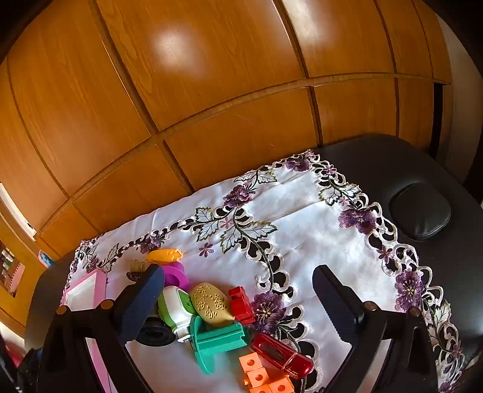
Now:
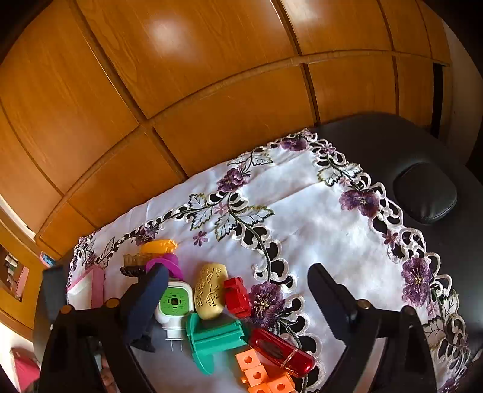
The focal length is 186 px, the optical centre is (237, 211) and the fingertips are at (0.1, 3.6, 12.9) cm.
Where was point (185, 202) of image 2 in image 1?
[192, 214]
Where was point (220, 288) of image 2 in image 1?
[225, 295]
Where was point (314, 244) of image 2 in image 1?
[314, 258]
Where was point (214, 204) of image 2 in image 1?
[220, 218]
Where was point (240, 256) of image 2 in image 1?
[244, 267]
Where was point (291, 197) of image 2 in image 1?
[293, 214]
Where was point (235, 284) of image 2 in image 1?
[239, 292]
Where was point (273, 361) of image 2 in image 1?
[274, 363]
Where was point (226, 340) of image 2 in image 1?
[228, 340]
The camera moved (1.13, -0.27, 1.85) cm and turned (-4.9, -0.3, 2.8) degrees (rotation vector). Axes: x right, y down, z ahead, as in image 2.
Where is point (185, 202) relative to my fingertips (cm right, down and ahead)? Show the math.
Match in image 1: (192, 214)
Lens distortion: small
Without the rotation = (192, 214) rotated by (4.9, 0.3, -2.8) degrees = (193, 200)
Disparity in x = 193 - 185 = 8 px, too small to triangulate
Depth by eye ~ 36.8 cm
Right of the camera ~ -10.6 cm
Down from the camera ~ -1.9 cm
Offset = (right, down, depth) - fingertips = (-10.6, -1.9, 36.8) - (0.1, 3.6, 12.9) = (-10.7, -5.5, 23.9) cm
Is that point where the fingertips would close? no
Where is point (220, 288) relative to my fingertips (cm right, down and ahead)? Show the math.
Match in image 1: (225, 295)
Lens distortion: too large to triangulate
Depth by eye ~ 20.3 cm
Right of the camera ~ -2.0 cm
Down from the camera ~ 8.9 cm
Offset = (right, down, depth) - fingertips = (-2.0, 8.9, 20.3) - (0.1, 3.6, 12.9) = (-2.1, 5.3, 7.4) cm
Is that point where the fingertips would close? no
